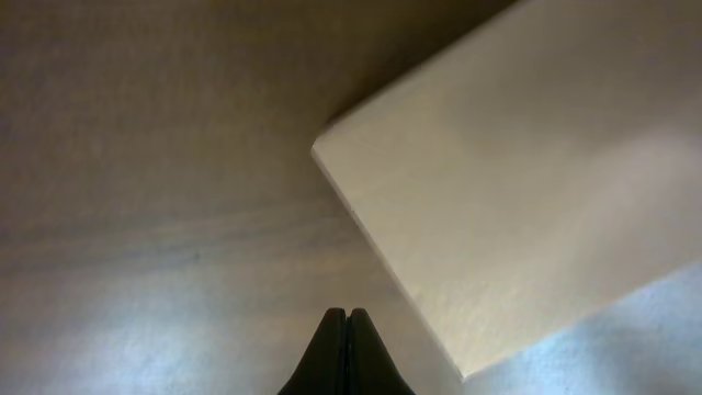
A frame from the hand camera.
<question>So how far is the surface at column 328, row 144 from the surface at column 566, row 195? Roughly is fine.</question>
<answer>I get 104 mm.</answer>
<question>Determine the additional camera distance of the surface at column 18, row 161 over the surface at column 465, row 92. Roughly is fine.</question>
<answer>by 103 mm</answer>
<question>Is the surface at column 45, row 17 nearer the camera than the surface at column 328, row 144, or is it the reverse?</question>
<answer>That's the surface at column 328, row 144.</answer>
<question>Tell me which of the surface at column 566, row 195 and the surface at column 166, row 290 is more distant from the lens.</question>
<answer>The surface at column 166, row 290.</answer>
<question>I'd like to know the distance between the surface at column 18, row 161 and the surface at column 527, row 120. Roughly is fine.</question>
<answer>About 319 mm apart.</answer>
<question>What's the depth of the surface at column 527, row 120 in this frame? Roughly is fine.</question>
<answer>Roughly 144 mm from the viewpoint.</answer>
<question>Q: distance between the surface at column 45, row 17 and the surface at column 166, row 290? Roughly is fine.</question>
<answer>Roughly 197 mm.</answer>
